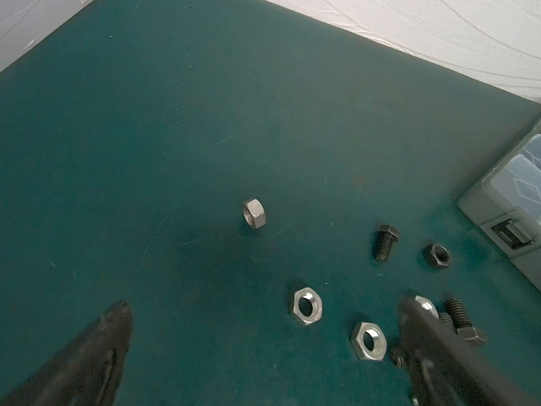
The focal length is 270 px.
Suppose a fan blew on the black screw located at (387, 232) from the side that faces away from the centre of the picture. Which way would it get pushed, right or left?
left
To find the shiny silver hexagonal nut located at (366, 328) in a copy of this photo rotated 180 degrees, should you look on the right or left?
left
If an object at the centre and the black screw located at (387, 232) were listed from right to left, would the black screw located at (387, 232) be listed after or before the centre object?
before
